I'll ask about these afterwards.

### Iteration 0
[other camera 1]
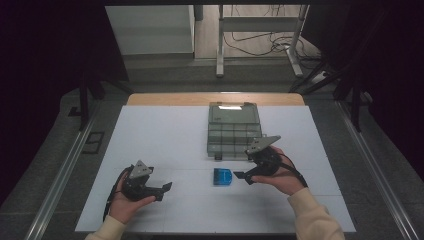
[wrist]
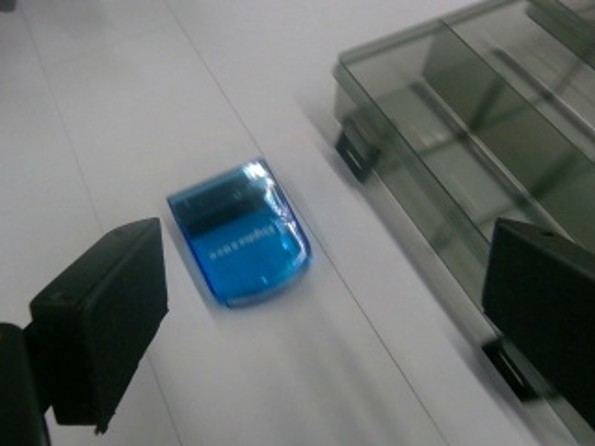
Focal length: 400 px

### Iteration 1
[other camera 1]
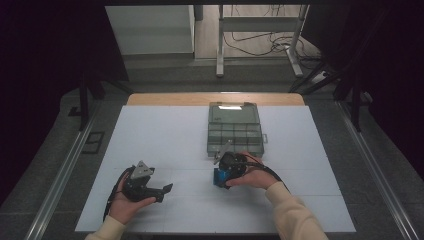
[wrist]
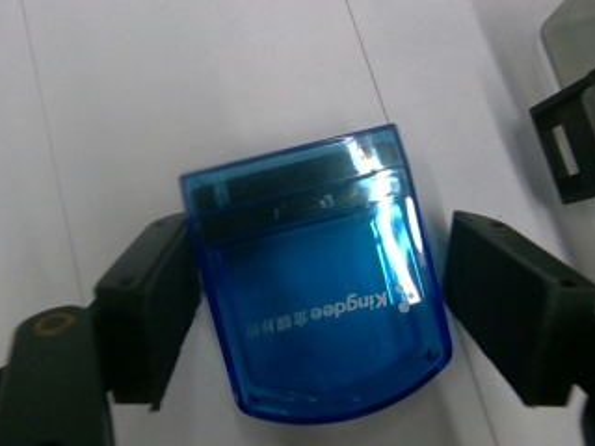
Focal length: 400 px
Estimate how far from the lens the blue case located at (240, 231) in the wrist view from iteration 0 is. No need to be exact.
Somewhere near 178 millimeters.
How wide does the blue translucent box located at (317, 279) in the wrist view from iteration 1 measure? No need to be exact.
Looks like 48 millimeters.
